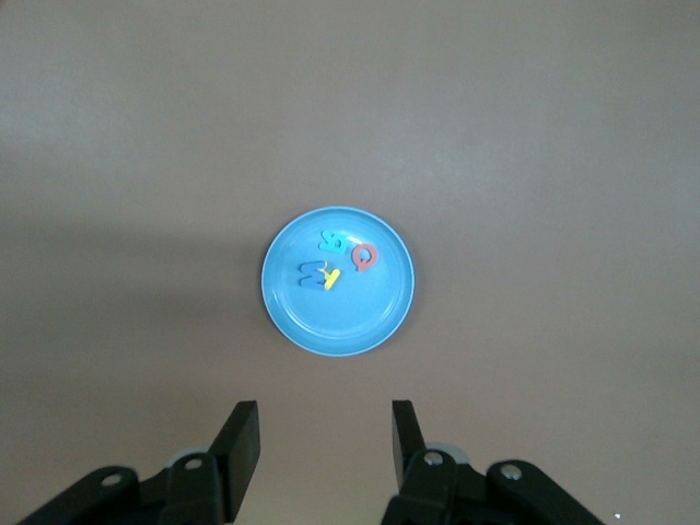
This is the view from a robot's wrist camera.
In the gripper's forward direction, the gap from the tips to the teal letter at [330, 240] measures 400 mm.
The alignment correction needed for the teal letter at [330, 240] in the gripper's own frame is 14 mm to the left and 46 mm up.
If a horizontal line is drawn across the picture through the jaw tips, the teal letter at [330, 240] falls above it.
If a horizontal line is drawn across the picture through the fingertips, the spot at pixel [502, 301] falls above it.
